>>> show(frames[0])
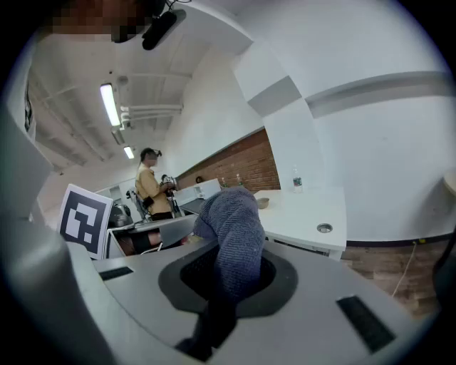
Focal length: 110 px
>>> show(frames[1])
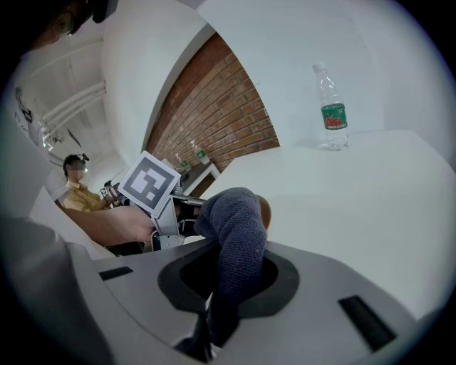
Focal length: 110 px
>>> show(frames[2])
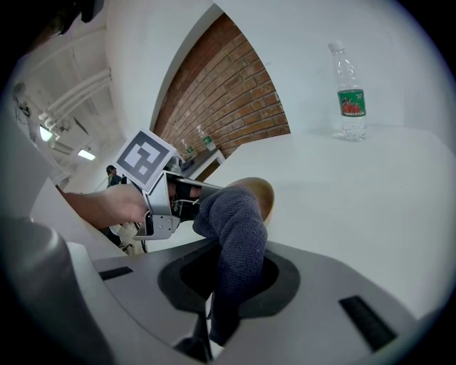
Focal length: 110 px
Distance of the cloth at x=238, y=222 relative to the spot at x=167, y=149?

0.113 m.

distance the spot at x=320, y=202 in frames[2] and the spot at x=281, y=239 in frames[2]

0.084 m.

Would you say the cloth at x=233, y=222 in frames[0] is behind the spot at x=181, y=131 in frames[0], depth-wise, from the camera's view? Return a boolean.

False

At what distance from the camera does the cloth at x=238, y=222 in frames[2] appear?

0.083 m.

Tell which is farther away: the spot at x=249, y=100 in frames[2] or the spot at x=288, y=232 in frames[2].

The spot at x=249, y=100 in frames[2].

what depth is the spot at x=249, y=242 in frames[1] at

0.069 m.

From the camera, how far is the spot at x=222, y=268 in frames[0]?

0.064 m.

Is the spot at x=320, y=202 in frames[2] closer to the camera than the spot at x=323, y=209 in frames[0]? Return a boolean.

True

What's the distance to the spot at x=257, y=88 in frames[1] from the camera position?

0.299 m.

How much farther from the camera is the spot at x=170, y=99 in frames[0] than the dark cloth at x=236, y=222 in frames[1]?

1.904 m.

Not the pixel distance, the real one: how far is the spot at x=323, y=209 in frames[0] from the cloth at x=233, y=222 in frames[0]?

0.605 m.

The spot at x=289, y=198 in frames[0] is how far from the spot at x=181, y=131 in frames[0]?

2.649 m.

